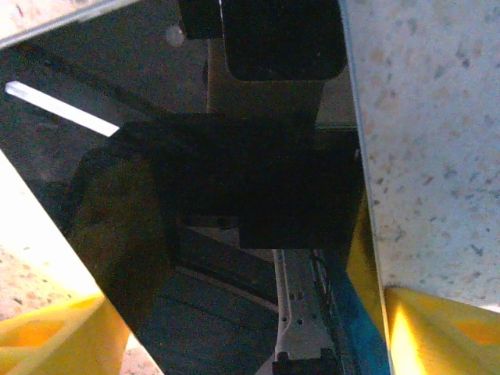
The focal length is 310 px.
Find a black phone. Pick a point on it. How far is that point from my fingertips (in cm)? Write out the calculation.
Where the fingertips would meet: at (255, 304), depth ≈ 9.3 cm
Black phone: at (276, 39), depth ≈ 6.0 cm
Forward = object depth - fingertip depth = 6.0 - 9.3 = -3.3 cm
Right of the fingertips ≈ 0.4 cm
Down from the fingertips ≈ -6.4 cm
Total distance = √(forward² + right² + down²) = √((-3.3)² + 0.4² + (-6.4)²) = 7.2 cm
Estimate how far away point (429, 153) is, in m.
0.071
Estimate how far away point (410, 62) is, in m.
0.062
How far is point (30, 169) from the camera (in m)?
0.067
